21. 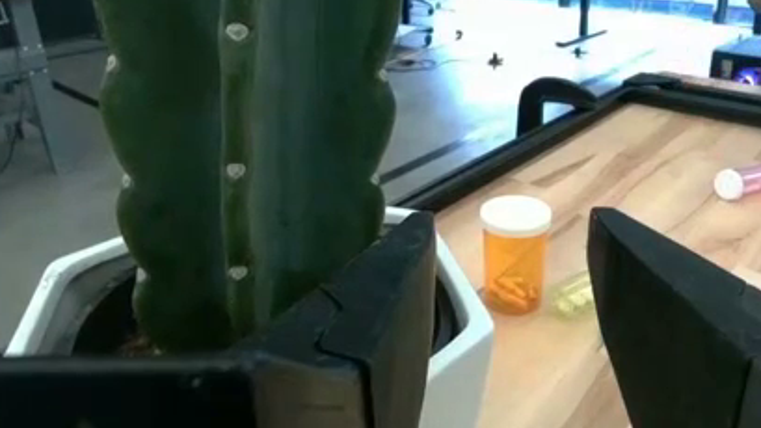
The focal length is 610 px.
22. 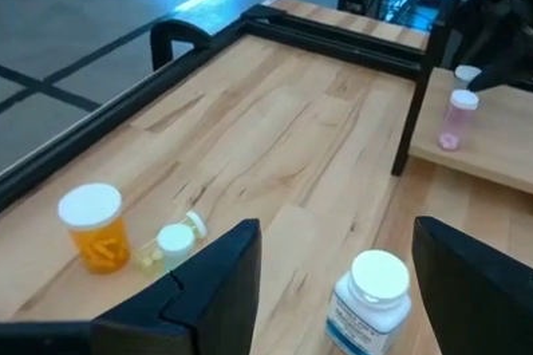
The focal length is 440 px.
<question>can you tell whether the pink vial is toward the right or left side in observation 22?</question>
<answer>right</answer>
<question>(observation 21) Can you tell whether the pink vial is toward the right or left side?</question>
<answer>right</answer>
